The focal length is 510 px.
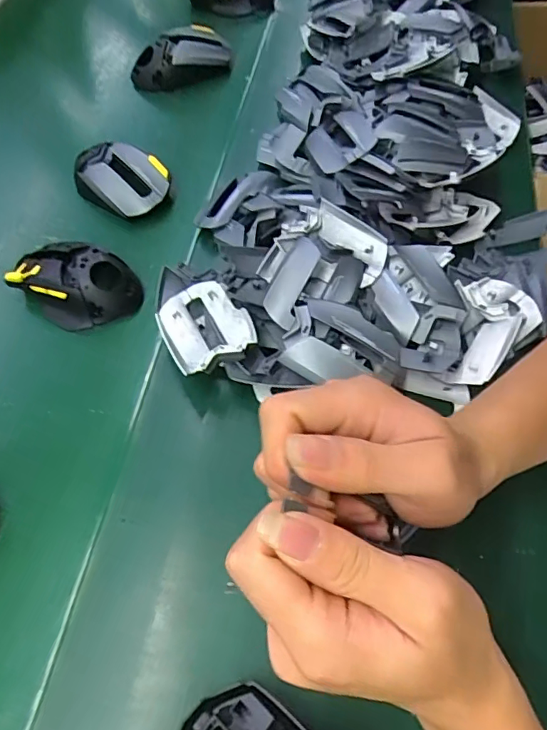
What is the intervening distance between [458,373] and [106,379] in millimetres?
264

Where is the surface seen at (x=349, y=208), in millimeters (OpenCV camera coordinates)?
(61, -127, 417)

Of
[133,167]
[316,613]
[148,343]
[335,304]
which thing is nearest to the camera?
[316,613]

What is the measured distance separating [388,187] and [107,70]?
0.412 meters

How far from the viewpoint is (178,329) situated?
378mm

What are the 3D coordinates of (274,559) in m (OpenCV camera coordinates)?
(0.000, 0.069, 0.182)

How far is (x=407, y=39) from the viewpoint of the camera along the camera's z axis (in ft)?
1.808

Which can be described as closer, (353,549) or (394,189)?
(353,549)

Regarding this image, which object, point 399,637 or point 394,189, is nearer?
point 399,637

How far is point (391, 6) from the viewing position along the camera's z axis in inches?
23.32

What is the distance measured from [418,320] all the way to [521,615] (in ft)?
1.031

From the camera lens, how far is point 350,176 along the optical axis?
0.440 metres

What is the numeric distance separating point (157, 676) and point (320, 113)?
0.467 meters

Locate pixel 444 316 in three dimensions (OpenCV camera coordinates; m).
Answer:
(0.122, -0.035, 0.368)

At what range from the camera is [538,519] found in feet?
1.569

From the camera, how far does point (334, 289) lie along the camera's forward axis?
377 mm

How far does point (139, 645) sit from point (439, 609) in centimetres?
19.7

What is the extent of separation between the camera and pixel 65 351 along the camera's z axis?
1.368ft

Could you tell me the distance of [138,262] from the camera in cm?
46.5

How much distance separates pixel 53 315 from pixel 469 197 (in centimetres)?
38.1

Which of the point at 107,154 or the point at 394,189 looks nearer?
the point at 394,189

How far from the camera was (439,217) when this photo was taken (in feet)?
1.519

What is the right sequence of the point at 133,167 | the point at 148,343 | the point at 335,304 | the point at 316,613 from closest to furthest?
1. the point at 316,613
2. the point at 335,304
3. the point at 148,343
4. the point at 133,167
